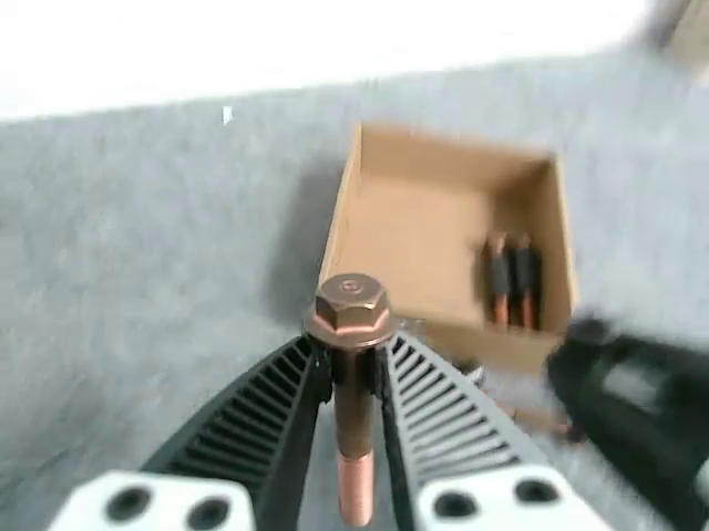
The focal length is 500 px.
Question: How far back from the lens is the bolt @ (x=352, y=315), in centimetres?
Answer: about 11.6 centimetres

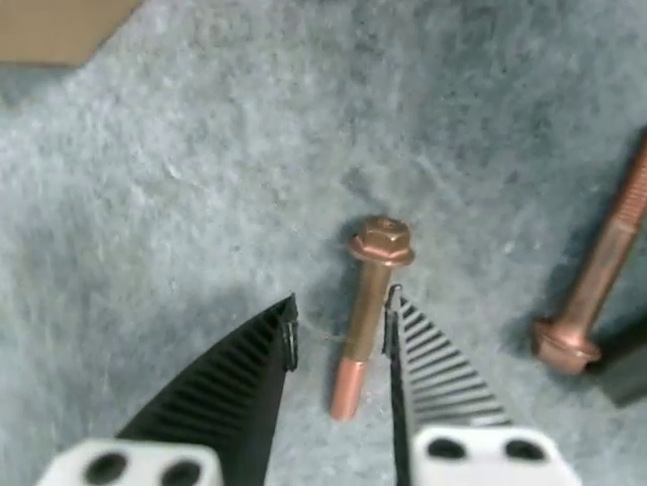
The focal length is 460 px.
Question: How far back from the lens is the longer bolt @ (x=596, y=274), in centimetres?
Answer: about 13.1 centimetres

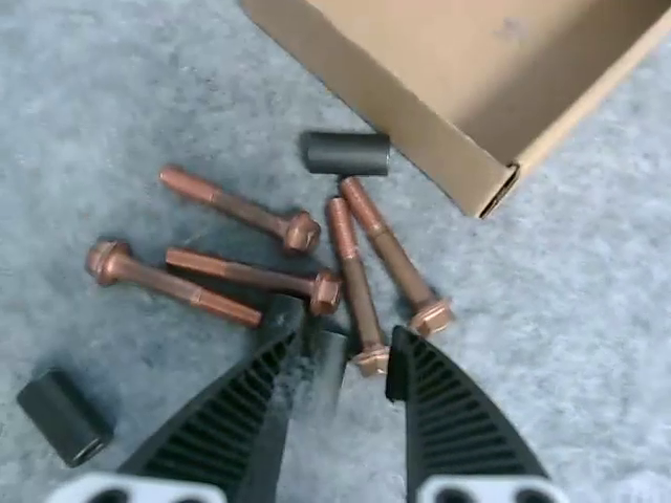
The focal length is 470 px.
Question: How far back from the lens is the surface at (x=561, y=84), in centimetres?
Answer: about 21.4 centimetres

